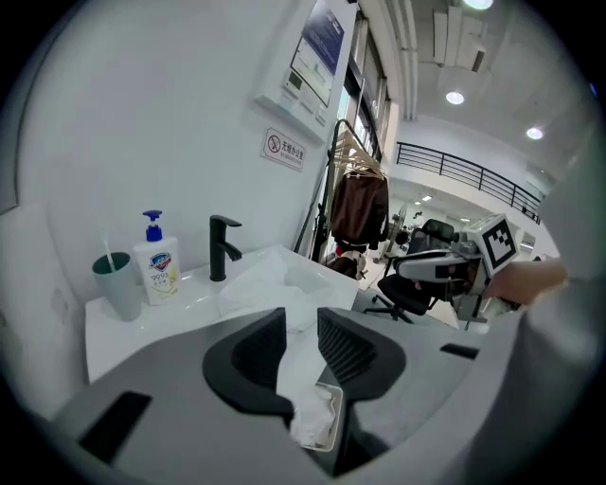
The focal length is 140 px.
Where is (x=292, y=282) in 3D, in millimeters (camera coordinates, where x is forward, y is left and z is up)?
(497, 26, -157)

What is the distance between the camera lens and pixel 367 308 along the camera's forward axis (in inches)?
54.95

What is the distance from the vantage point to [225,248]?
0.308 m

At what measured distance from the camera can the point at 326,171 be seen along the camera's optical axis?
2.402 ft

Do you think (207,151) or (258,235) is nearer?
(207,151)

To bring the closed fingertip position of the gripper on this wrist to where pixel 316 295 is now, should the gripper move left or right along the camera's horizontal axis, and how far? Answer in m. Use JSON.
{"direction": "right", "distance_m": 0.046}

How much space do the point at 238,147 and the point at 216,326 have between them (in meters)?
0.475

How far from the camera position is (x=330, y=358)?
8.8cm

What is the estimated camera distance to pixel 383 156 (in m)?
3.489

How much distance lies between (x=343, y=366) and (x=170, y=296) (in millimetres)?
355

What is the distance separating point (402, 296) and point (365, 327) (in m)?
1.368

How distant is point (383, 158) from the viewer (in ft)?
11.429

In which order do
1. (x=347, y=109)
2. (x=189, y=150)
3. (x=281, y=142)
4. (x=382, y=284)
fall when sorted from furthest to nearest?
(x=347, y=109)
(x=382, y=284)
(x=281, y=142)
(x=189, y=150)

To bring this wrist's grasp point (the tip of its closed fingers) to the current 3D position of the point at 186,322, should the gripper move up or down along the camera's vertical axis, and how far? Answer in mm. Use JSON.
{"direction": "down", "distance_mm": 118}

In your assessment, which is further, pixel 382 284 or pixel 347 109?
pixel 347 109

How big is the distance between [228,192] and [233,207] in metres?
0.053

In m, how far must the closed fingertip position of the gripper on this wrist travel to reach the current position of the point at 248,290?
0.307

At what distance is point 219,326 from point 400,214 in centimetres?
417.0

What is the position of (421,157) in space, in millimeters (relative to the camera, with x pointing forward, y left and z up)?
(3576, -4172, 2777)

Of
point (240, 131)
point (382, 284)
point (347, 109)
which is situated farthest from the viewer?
point (347, 109)

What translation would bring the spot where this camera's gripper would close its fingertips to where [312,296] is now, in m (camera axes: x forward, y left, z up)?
(0.307, -0.033, -0.121)

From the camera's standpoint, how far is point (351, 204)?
1.328 metres

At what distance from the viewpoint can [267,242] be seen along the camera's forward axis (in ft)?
2.063

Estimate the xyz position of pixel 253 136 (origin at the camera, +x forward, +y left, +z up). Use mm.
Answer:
(399, 151, 337)

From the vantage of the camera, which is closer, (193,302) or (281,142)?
(193,302)

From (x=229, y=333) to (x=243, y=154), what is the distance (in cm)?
48.7

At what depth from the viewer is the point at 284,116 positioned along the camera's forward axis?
1.447ft
